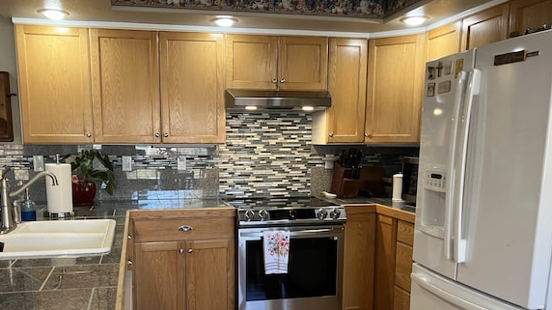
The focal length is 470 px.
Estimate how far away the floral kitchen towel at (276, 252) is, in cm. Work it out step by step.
Edges: (276, 230), (277, 274)
Actual span ~ 29.8 cm
Apparent span = sqrt((277 - 276)**2 + (274 - 230)**2) = 44 px
Depth = focal length * actual span / apparent span = 470 * 29.8 / 44 = 318.3 cm
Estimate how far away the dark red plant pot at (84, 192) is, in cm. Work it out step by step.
Edges: (84, 181), (84, 206)
Actual span ~ 17.7 cm
Apparent span = 206 - 181 = 25 px
Depth = focal length * actual span / apparent span = 470 * 17.7 / 25 = 332.8 cm
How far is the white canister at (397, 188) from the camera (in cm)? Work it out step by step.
Edges: (398, 173), (396, 201)
Actual span ~ 21.5 cm
Apparent span = sqrt((398 - 396)**2 + (201 - 173)**2) = 28 px
Depth = focal length * actual span / apparent span = 470 * 21.5 / 28 = 360.9 cm
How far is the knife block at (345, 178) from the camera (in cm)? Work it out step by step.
Edges: (338, 163), (338, 198)
Actual span ~ 27.5 cm
Apparent span = 198 - 163 = 35 px
Depth = focal length * actual span / apparent span = 470 * 27.5 / 35 = 369.3 cm
